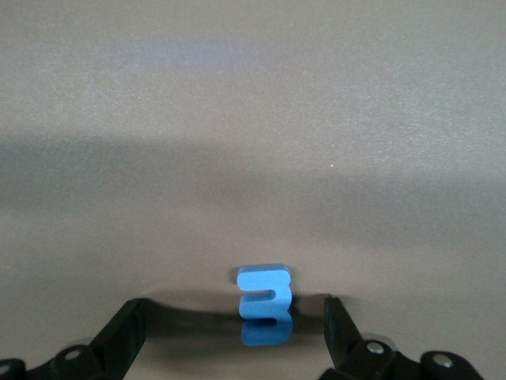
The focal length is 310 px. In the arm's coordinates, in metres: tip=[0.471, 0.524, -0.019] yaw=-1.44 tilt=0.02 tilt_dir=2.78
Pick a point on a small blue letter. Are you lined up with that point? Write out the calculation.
Small blue letter: at (266, 295)
Going straight down, the gripper lands at: (234, 302)
Error right in the picture ~ 0.017 m
Error up in the picture ~ 0.014 m
Picture right, in the arm's axes = (cos(yaw), sin(yaw)) = (cos(-1.44), sin(-1.44)) = (0.130, -0.991)
Picture up, in the arm's axes = (-sin(yaw), cos(yaw)) = (0.991, 0.130)
Move = error right * picture right + error up * picture up = 0.017 * (0.130, -0.991) + 0.014 * (0.991, 0.130) = (0.016, -0.015) m
Goal = tip + move = (0.471, 0.524) + (0.016, -0.015) = (0.487, 0.509) m
Distance to move = sqrt(0.016**2 + (-0.015)**2) = 0.022 m
Lined up (within 0.02 m)? 0.022 >= 0.02, so no
